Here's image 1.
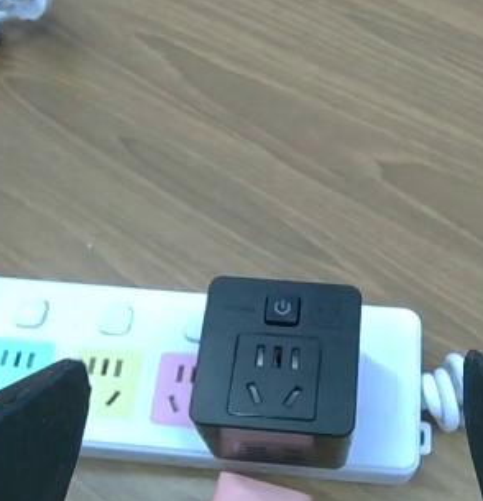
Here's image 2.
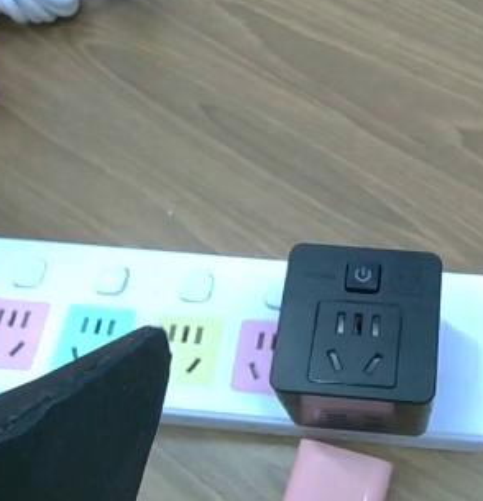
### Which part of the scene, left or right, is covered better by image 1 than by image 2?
right

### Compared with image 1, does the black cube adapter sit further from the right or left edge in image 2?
left

